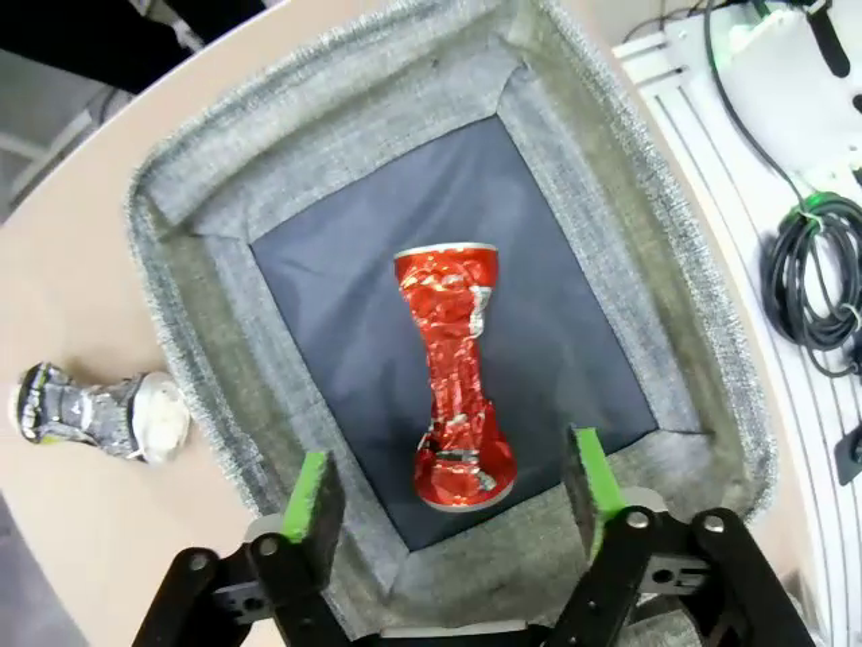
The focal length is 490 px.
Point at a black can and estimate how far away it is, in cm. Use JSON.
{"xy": [88, 411], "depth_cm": 24.3}
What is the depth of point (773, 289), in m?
0.37
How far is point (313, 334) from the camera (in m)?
0.27
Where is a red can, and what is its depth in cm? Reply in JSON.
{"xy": [455, 391], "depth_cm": 21.9}
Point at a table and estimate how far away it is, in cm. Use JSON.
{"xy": [81, 241], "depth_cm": 28.3}
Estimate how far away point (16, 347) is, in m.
0.29
